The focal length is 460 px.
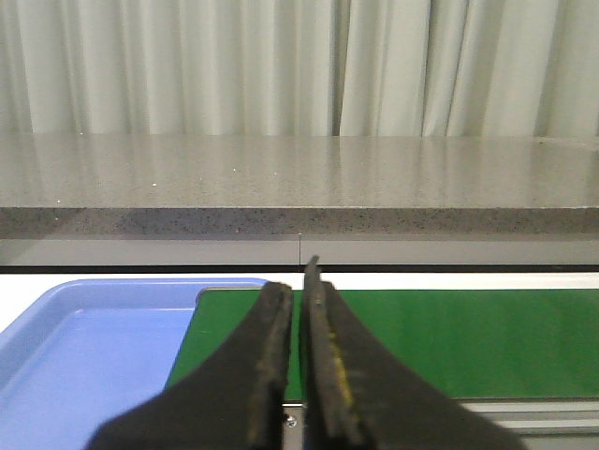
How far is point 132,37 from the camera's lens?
3.501ft

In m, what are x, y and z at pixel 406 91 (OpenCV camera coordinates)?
(0.264, -0.279, 1.141)

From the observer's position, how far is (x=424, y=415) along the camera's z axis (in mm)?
61

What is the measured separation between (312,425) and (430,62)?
1156mm

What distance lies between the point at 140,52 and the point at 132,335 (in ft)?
2.61

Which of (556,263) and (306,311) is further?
(556,263)

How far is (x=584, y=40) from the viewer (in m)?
1.14

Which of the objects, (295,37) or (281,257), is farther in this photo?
(295,37)

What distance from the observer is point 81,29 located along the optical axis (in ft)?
3.46

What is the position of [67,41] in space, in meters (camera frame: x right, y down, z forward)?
(-0.536, -0.374, 1.069)

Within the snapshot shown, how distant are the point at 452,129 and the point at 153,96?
0.75 meters

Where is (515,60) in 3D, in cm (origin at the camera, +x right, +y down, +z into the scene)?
(52.8, -35.2, 113.6)

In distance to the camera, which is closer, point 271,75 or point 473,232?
point 473,232

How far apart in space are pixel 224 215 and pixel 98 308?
184 mm

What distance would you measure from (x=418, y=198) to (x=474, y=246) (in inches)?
3.84

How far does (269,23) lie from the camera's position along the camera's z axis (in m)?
1.06

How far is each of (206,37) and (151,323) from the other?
768 mm

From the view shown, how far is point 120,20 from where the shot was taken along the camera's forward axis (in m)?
1.05

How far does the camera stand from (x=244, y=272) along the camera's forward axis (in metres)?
0.64

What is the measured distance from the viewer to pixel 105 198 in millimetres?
641

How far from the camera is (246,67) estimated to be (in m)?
1.10

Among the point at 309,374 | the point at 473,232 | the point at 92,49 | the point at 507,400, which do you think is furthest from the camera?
the point at 92,49

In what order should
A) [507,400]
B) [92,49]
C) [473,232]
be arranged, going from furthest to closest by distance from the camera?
[92,49] > [473,232] > [507,400]
